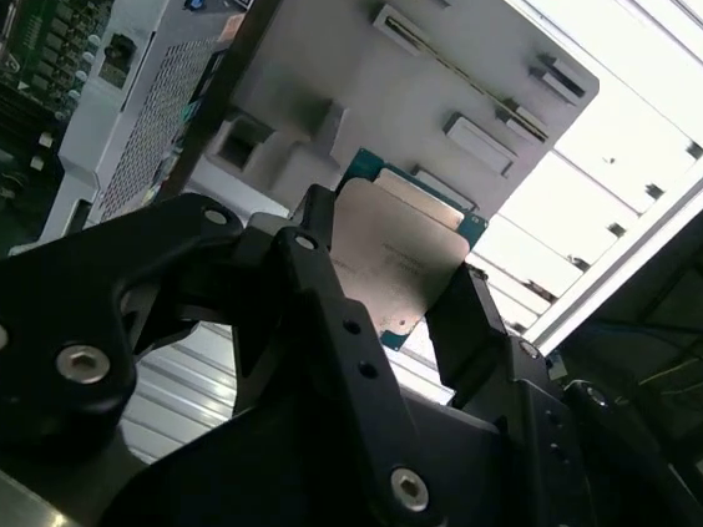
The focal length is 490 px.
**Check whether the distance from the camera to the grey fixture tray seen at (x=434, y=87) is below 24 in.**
Yes.

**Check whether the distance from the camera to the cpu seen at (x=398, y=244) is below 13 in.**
Yes.

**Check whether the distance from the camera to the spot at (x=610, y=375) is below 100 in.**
Yes.

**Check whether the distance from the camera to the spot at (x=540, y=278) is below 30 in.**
Yes.

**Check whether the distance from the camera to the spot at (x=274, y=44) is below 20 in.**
Yes.

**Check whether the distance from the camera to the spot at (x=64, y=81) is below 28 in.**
Yes.

